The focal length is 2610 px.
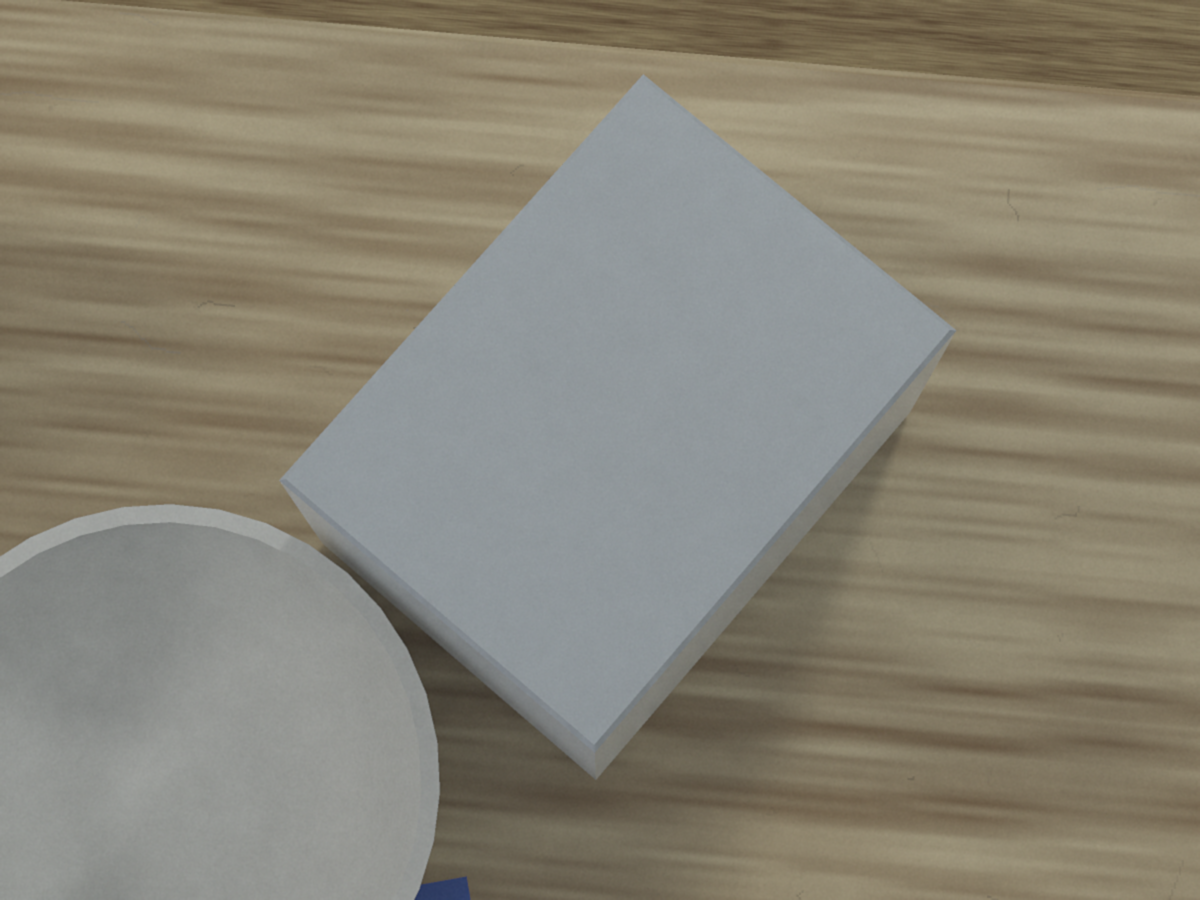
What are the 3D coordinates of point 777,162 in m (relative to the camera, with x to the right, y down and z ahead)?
(0.032, -0.053, 0.478)

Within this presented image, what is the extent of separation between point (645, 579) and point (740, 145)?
112 millimetres

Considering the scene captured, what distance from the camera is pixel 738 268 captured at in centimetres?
40.7

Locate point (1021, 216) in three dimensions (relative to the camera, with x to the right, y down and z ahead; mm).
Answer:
(77, -43, 476)

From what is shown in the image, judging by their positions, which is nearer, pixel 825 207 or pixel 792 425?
pixel 792 425

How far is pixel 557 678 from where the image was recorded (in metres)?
0.395

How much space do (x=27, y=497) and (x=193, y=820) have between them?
0.216ft

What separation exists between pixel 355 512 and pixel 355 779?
6.8 centimetres

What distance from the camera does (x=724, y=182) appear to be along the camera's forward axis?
16.12 inches

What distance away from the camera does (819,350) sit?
40.4 cm

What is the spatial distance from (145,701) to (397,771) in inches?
1.92

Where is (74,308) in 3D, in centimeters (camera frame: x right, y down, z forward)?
(-9.5, -2.6, 47.2)

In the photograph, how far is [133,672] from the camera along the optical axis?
1.494 ft

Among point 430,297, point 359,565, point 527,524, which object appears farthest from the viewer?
point 430,297

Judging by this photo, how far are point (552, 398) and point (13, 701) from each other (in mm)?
116

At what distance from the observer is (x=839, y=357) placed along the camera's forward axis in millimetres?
404

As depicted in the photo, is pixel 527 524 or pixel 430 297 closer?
pixel 527 524

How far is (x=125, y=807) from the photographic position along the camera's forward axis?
451 mm

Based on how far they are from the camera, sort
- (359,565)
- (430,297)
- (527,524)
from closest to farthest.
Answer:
(527,524) → (359,565) → (430,297)

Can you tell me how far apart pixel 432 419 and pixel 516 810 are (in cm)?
8.7

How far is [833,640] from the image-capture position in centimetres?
46.1

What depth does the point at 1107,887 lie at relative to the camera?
1.485 feet

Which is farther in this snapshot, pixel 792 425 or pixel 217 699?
pixel 217 699
